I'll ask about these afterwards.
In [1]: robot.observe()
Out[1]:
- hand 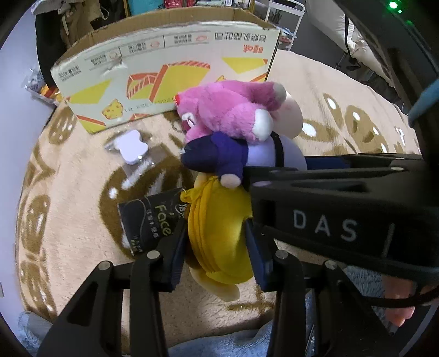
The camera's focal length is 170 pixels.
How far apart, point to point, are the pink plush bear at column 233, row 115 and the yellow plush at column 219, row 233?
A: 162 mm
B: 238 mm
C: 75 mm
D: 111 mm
C
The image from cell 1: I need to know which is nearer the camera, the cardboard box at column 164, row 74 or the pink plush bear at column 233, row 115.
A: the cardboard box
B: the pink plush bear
B
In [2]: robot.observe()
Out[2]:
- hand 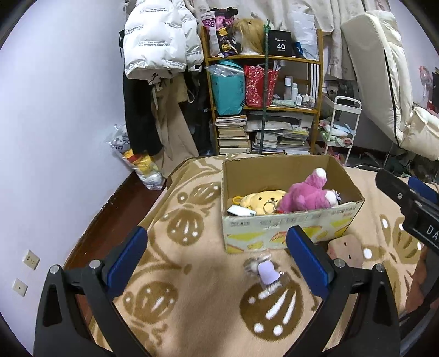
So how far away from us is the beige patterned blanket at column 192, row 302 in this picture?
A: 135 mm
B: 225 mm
B
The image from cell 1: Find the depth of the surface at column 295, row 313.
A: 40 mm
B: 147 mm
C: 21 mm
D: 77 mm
A
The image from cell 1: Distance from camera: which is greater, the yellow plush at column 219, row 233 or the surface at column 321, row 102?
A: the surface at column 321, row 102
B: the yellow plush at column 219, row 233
A
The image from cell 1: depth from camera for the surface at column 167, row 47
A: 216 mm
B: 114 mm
B
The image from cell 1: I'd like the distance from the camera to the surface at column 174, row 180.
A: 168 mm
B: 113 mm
A
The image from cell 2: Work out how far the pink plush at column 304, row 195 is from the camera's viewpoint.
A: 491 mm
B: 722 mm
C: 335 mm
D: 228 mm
D
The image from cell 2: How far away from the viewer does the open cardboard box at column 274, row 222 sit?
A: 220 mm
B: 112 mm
A
